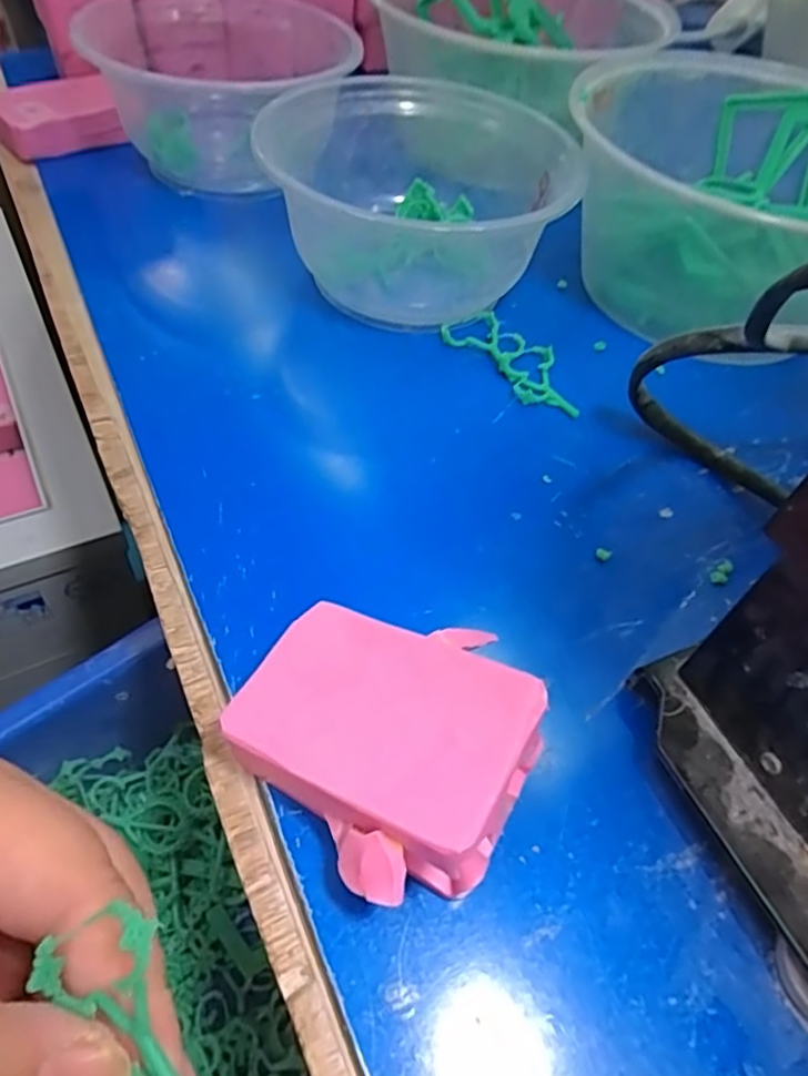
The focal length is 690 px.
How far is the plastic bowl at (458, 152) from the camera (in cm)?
31.1
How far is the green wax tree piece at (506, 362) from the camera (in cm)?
29.1
